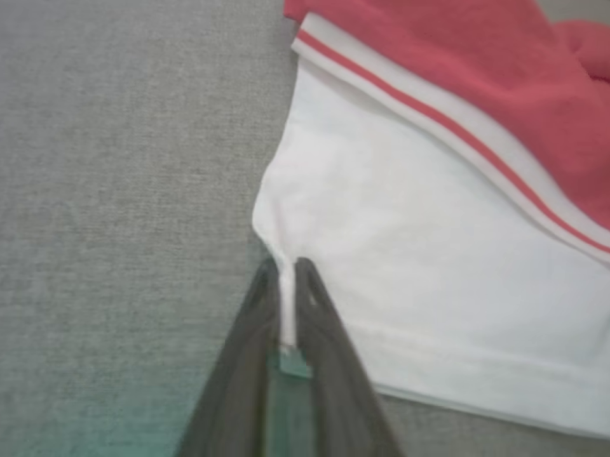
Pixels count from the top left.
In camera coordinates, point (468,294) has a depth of 104 millimetres.
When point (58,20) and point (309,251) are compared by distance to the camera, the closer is point (309,251).
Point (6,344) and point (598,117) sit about 203 millimetres from each other.
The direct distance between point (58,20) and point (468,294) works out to 215 millimetres.
